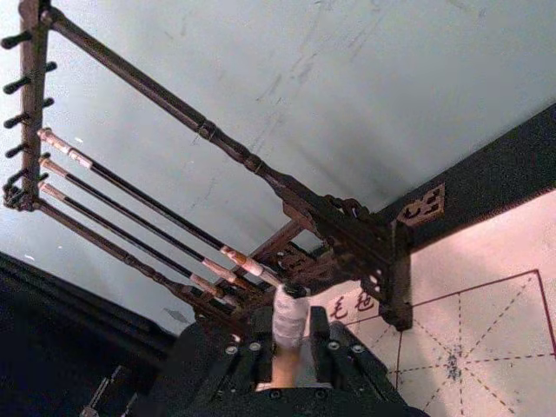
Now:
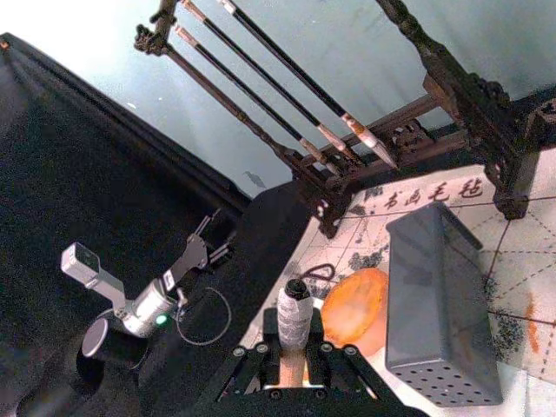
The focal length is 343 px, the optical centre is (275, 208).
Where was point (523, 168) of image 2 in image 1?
[398, 276]
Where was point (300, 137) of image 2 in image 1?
[189, 274]
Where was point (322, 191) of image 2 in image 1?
[231, 325]
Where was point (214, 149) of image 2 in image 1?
[126, 291]
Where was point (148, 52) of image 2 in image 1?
[19, 209]
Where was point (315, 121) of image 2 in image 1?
[199, 256]
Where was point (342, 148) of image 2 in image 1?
[233, 279]
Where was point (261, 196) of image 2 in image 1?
[185, 333]
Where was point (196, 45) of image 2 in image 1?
[64, 198]
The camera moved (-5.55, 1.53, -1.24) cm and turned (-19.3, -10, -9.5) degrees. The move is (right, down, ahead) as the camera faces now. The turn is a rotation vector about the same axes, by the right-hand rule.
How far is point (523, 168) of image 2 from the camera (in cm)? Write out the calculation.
Match in image 1: (398, 276)
Lens distortion: small
Without the rotation = (398, 276) rotated by (19.3, 10, 9.5) degrees = (463, 186)
Shift in x = 463 − 523 = -60 px
Pixels from centre = 463 − 275 = 188 px
Depth = (focal length × move right − pixels from centre × move ahead) ÷ shift = (343 × (-5.55) − 188 × (-1.24)) ÷ (-60) = (-1903.65 − (-233.12)) ÷ (-60) = -1670.53 ÷ (-60) = 27.8 cm
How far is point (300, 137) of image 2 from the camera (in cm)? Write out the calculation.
Match in image 1: (189, 274)
Lens distortion: small
Without the rotation = (189, 274) rotated by (19.3, 10, 9.5) degrees = (251, 148)
Shift in x = 251 − 300 = -49 px
Pixels from centre = 251 − 275 = -24 px
Depth = (focal length × move right − pixels from centre × move ahead) ÷ shift = (343 × (-5.55) − (-24) × (-1.24)) ÷ (-49) = (-1903.65 − 29.76) ÷ (-49) = -1933.41 ÷ (-49) = 39.5 cm
